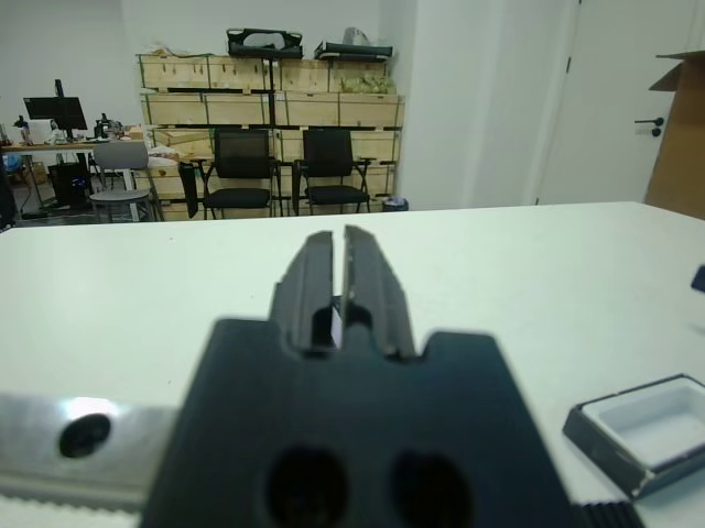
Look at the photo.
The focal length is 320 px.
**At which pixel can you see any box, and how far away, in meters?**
(649, 424), 0.20 meters

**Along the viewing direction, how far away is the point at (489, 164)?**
2.56 meters

